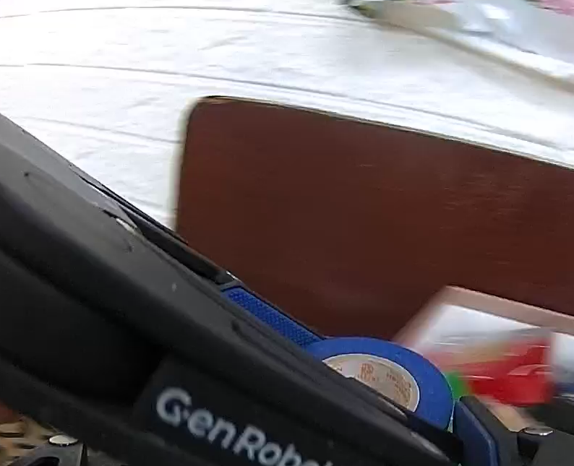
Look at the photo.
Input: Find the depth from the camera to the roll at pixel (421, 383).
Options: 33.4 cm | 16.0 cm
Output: 16.0 cm
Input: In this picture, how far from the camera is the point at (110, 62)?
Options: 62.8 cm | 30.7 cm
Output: 62.8 cm
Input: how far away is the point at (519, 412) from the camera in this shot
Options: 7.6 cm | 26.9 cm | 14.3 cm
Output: 26.9 cm
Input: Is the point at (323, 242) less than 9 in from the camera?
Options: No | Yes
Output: No
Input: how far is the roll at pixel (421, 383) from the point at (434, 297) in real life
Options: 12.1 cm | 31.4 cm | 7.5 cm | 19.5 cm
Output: 31.4 cm
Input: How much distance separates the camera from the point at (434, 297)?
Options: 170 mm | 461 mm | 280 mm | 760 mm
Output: 461 mm
